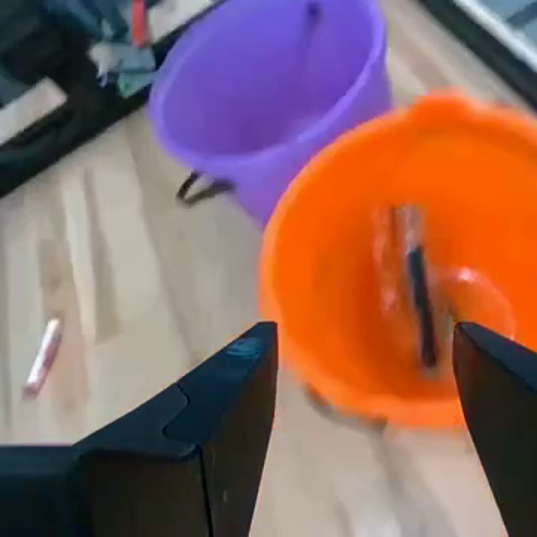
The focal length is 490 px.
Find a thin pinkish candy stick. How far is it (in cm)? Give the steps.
Position in the image: (44, 360)
Endpoints: (31, 395), (58, 320)
Apparent size = √((58 - 31)² + (395 - 320)²) = 80 px
Real size ≈ 7.3 cm
Distance = focal length · real size / apparent size = 490 · 7.3 / 80 = 44.7 cm
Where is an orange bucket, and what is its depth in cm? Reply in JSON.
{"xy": [455, 157], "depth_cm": 27.5}
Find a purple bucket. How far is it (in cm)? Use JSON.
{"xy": [272, 75], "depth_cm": 42.5}
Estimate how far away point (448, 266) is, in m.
0.340
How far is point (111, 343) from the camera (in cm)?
44.2
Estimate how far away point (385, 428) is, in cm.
32.8
